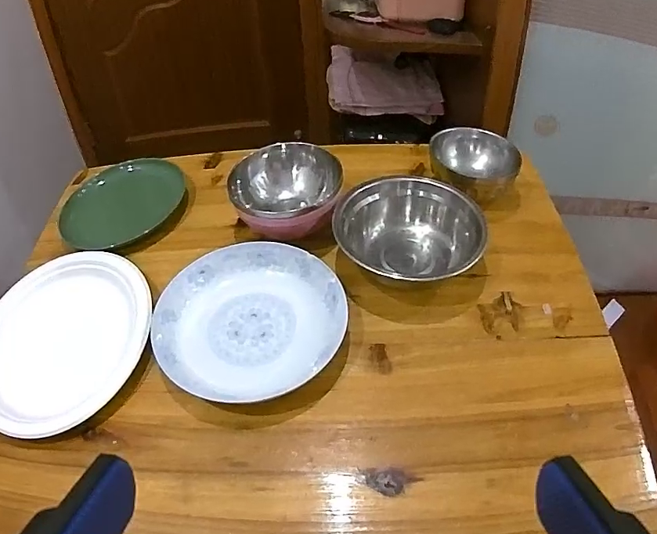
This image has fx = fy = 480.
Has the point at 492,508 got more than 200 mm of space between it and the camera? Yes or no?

Yes

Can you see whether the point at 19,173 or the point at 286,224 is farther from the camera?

That's the point at 19,173.

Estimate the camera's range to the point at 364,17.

Maybe 916 mm.

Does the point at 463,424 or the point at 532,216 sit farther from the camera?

Farther: the point at 532,216

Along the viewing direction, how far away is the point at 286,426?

Somewhere near 375 mm.

